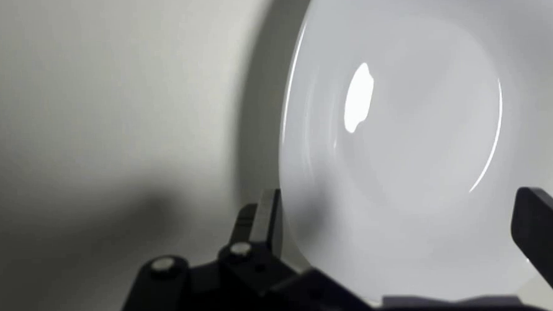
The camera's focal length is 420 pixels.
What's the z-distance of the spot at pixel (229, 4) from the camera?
It's roughly 21.6 cm from the lens.
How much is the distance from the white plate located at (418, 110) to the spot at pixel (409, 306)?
~18.4 cm
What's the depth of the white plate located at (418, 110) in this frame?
Approximately 25.2 cm.
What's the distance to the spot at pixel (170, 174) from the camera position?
It's roughly 21.8 cm from the lens.
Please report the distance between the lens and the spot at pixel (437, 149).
I'd say 26.0 cm.
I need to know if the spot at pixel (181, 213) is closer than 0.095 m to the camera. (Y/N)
N.
